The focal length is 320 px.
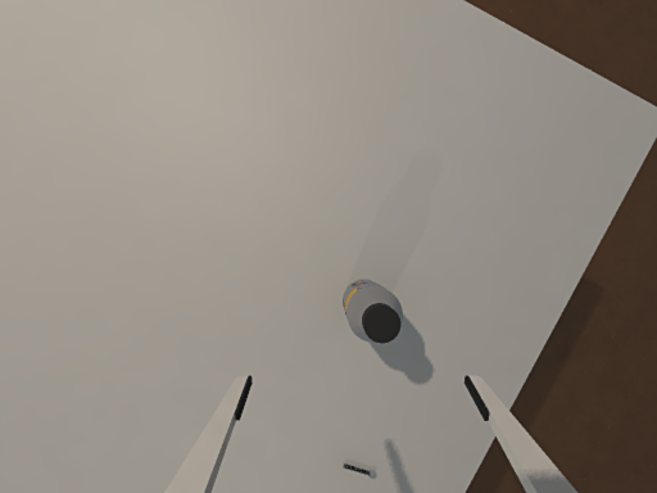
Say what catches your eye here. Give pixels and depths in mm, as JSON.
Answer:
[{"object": "bolt", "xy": [359, 470], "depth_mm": 370}, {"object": "bottle", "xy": [376, 316], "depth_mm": 256}]

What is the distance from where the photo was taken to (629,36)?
3.341 feet

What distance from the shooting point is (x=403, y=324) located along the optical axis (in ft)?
1.240

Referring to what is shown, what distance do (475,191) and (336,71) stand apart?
0.218 m

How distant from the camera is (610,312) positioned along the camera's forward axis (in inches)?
39.64

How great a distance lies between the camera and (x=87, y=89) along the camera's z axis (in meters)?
0.379

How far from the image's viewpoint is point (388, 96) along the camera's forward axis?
381 mm

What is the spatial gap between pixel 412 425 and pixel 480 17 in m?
0.491

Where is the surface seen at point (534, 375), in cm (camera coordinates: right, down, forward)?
(64.5, 40.4, 100.3)

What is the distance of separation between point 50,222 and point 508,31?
58.9 centimetres

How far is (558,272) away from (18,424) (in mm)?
659

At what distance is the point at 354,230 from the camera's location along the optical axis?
0.379 metres

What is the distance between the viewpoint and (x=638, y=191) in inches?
39.85

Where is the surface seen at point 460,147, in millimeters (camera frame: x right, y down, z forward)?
(156, -118, 381)

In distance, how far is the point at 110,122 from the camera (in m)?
0.379
